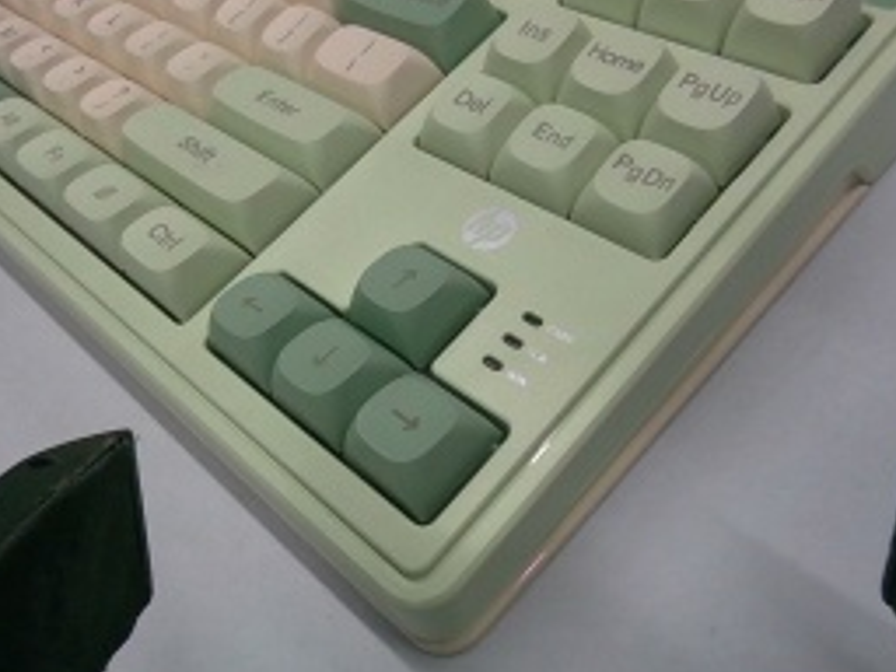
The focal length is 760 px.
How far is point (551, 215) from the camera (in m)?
0.132
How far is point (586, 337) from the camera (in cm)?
11.9
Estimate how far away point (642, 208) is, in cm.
12.2
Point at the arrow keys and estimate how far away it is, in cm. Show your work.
Pixel: (351, 369)
Edges: (297, 414), (365, 339)
Size in the image = sqrt((365 - 297)**2 + (414 - 339)**2) = 101 px
Real size ~ 1.6 cm
Distance from the camera = focal length * real size / size in the image = 760 * 1.6 / 101 = 12.0 cm
